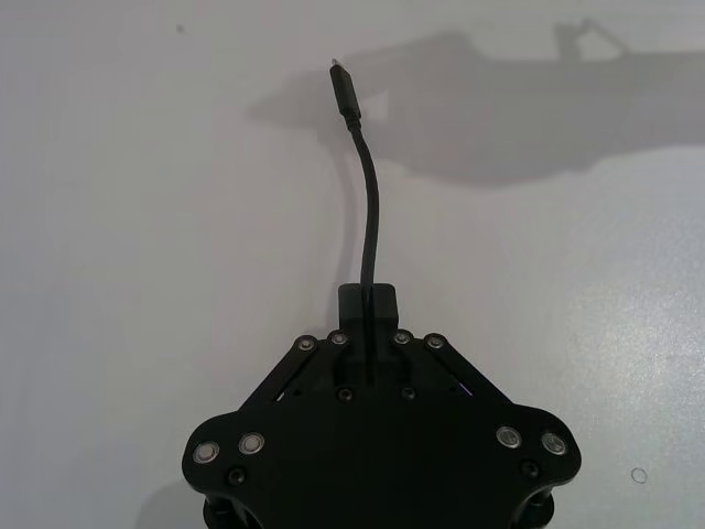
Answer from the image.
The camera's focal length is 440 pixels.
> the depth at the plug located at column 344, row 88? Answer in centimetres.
20.9 centimetres
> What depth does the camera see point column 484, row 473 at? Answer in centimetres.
9.7 centimetres
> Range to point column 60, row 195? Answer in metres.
0.225 metres
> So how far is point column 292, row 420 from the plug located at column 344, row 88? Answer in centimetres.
15.9 centimetres
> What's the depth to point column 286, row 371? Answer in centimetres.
14.3 centimetres
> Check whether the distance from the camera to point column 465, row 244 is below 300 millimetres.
yes
